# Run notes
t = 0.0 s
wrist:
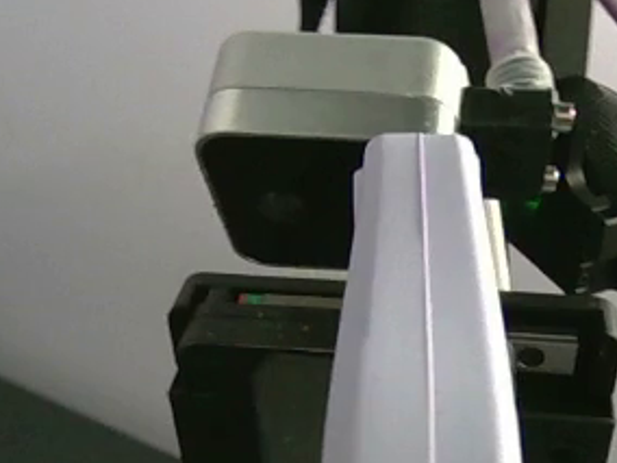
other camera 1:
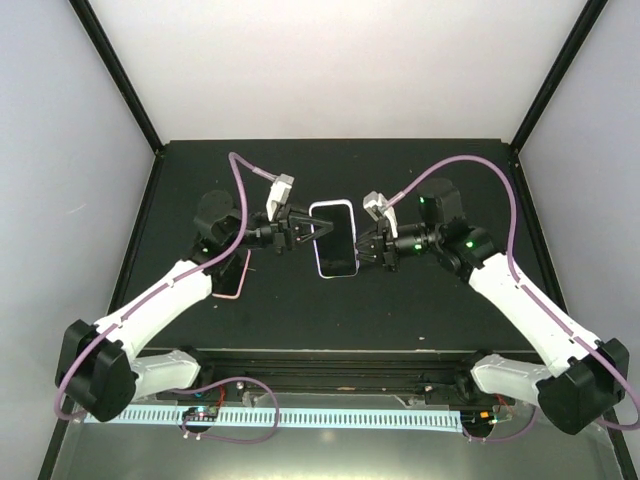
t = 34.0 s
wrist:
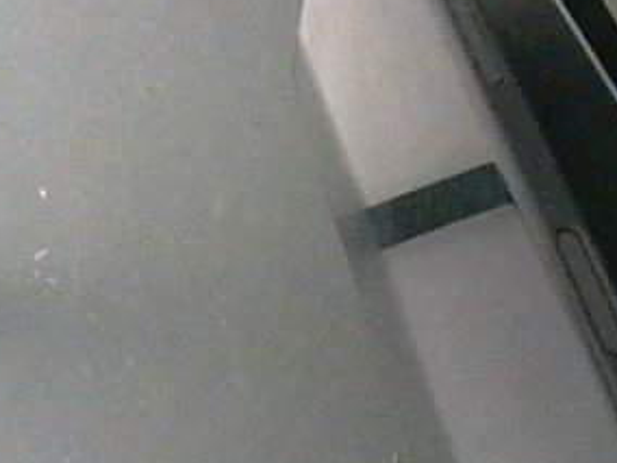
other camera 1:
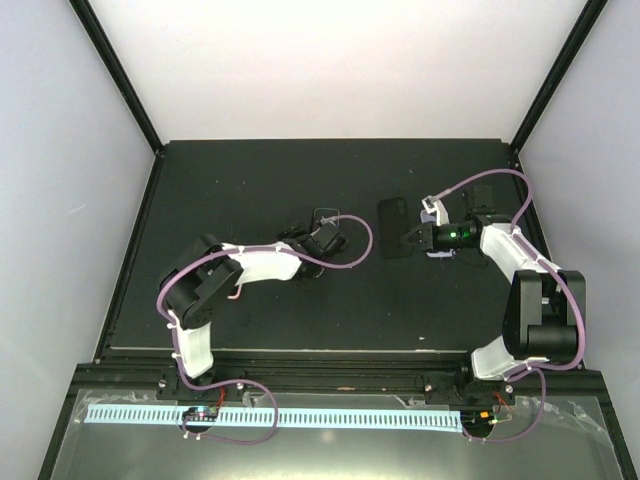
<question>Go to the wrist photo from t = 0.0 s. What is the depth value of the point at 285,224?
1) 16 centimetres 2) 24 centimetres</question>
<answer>1</answer>
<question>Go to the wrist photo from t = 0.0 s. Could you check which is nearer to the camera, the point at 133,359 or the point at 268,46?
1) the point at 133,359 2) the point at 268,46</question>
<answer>2</answer>
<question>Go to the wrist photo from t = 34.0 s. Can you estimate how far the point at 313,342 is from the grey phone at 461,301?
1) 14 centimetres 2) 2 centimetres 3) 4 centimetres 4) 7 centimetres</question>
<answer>4</answer>
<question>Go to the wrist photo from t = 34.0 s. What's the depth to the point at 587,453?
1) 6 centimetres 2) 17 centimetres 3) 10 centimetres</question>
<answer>3</answer>
